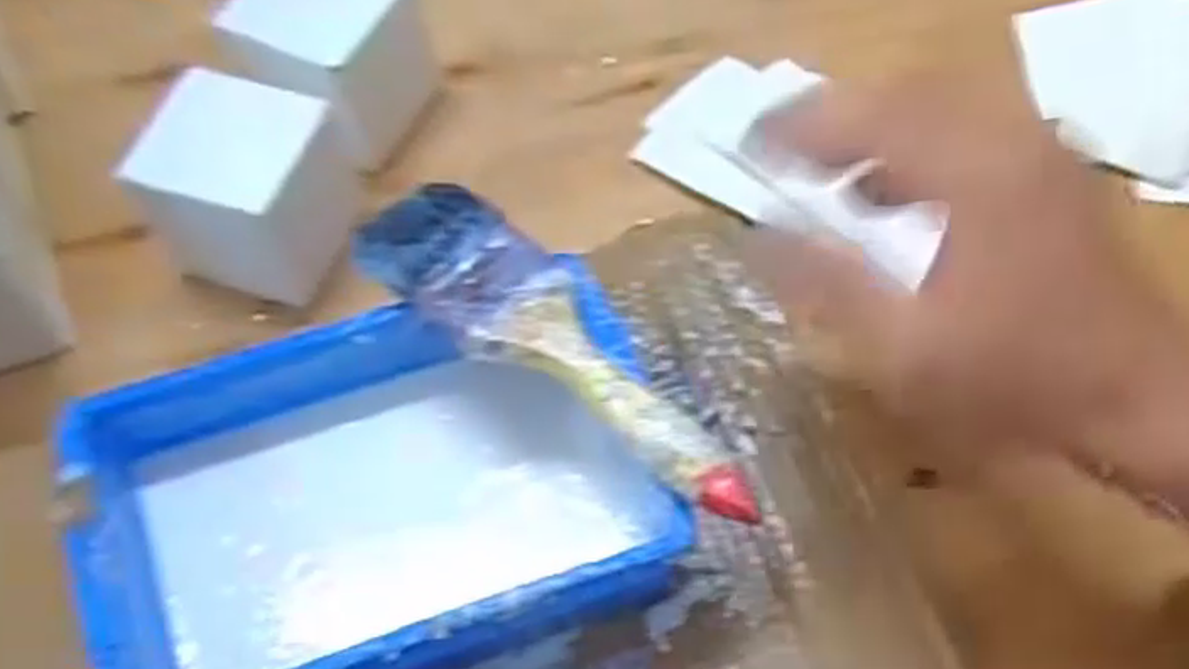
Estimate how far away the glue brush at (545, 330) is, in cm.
41.0
